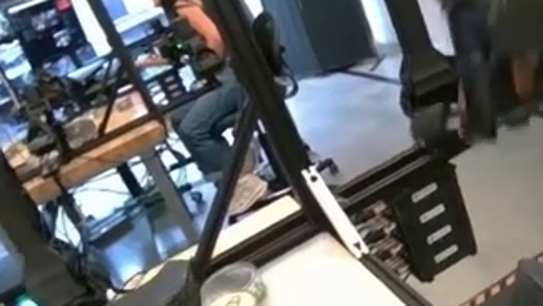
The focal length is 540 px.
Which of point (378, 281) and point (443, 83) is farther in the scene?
point (443, 83)

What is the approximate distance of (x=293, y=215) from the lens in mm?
878

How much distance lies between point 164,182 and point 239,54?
1556mm

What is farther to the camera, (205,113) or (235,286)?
(205,113)

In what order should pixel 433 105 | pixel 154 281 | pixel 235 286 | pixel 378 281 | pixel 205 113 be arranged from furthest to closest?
1. pixel 205 113
2. pixel 433 105
3. pixel 235 286
4. pixel 378 281
5. pixel 154 281

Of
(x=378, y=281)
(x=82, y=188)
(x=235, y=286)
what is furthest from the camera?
(x=82, y=188)

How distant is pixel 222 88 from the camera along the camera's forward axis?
2296 mm

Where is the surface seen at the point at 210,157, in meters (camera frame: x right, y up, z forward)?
(-0.272, -0.023, 2.484)

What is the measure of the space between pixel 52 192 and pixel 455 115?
1567 mm

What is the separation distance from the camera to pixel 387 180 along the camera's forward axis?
0.866m

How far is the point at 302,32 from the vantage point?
441.7 cm

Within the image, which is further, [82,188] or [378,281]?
[82,188]

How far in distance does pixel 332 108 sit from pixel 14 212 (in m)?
3.537

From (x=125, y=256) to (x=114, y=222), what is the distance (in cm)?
35.8

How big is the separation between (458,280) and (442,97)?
50.33 inches

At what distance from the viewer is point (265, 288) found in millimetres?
754

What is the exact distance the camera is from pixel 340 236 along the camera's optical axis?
0.762 m

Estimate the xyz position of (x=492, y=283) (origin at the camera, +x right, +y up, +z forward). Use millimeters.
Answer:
(775, -458, 1813)

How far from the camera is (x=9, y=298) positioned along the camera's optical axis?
2.147 metres

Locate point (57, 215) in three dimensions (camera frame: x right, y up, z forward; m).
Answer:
(-0.839, -0.249, 2.154)

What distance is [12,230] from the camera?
27.70 inches

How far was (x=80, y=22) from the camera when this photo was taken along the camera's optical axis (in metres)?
3.274

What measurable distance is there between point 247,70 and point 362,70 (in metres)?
4.050
